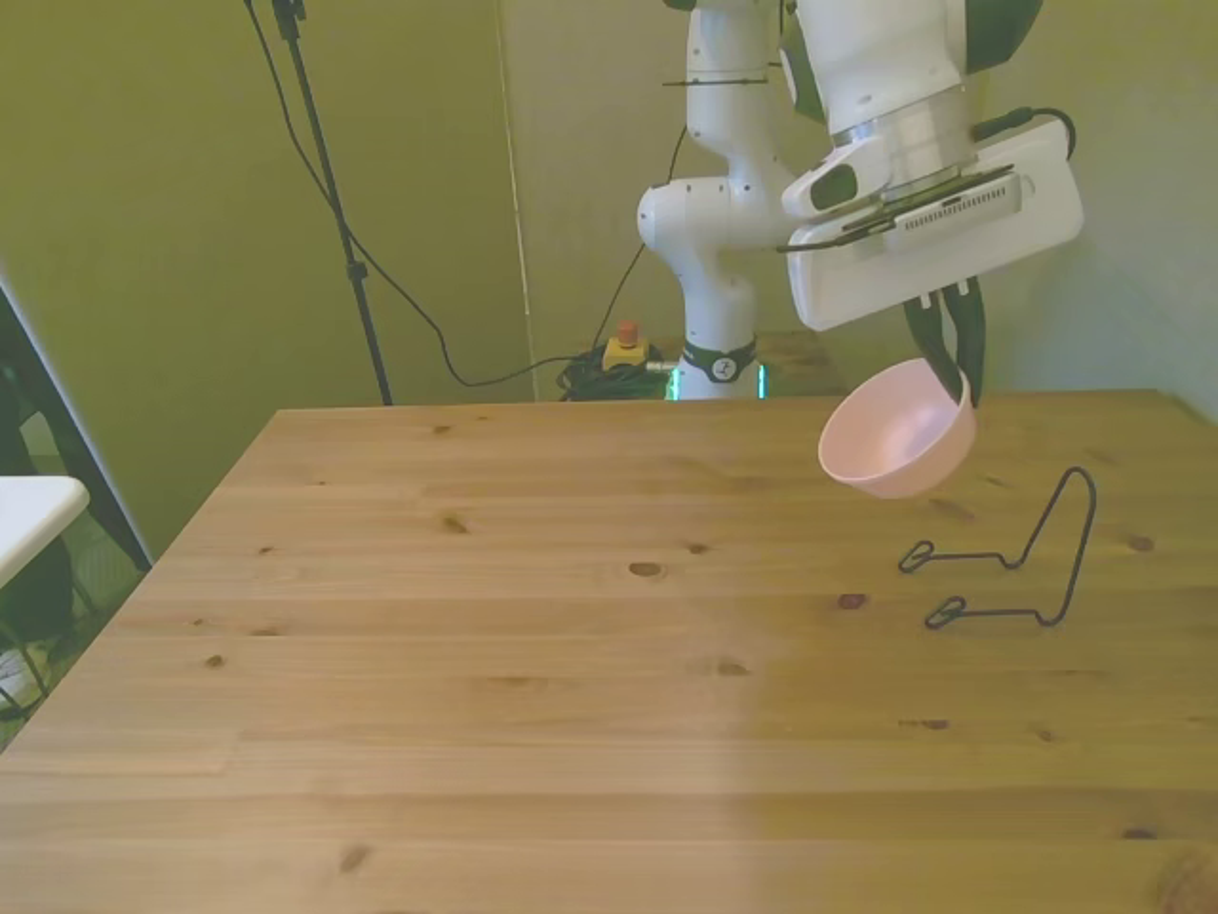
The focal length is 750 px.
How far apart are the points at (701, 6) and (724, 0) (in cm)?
2.8
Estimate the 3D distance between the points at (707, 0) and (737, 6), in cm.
4.0
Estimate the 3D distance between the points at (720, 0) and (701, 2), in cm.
2.2
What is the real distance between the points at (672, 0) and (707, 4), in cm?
4.1
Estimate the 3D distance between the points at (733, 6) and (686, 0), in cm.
5.9
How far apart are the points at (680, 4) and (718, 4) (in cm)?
4.4
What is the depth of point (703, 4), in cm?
87.2
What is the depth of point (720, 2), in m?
0.87
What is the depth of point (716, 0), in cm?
86.4
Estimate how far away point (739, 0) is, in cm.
86.5
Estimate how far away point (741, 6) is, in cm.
87.9
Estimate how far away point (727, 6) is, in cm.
87.7
